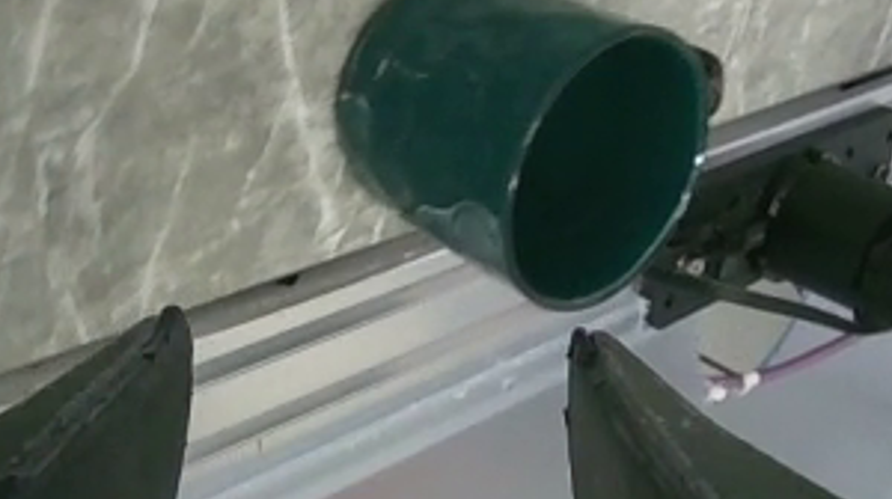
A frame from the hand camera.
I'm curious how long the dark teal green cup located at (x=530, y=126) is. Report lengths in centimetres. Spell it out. Twelve centimetres.
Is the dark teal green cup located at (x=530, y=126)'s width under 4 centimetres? No.
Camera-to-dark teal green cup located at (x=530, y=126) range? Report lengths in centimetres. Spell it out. Thirty-one centimetres.
